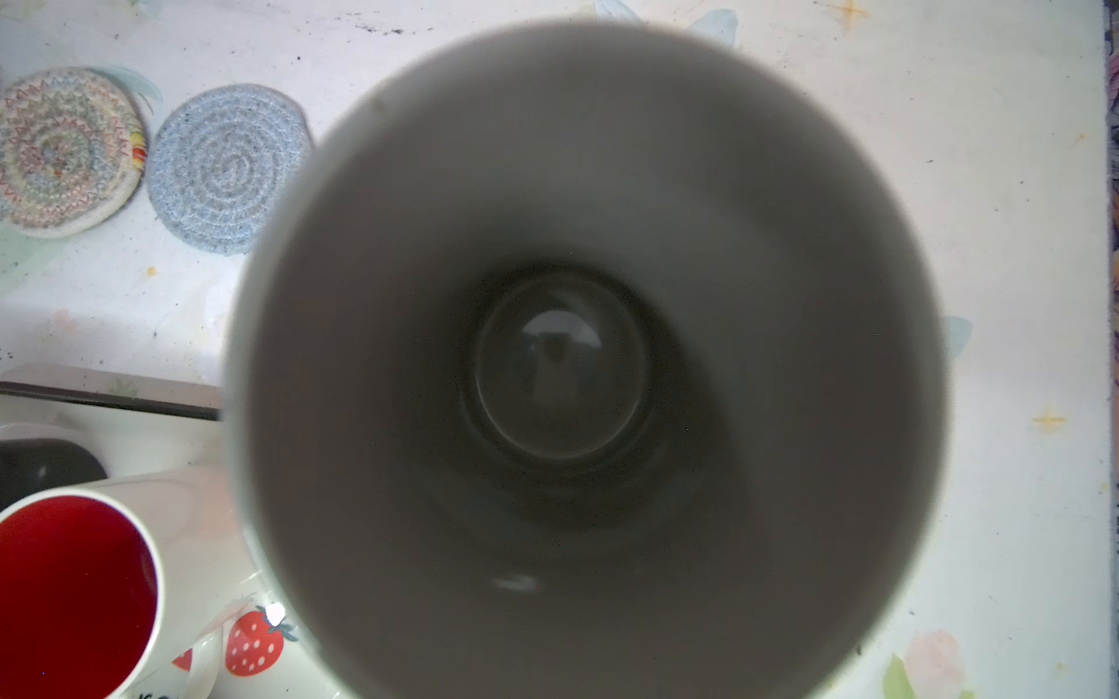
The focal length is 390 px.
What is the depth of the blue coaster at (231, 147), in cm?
24.5
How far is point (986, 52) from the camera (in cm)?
29.3
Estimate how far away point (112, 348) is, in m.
0.248
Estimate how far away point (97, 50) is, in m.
0.266
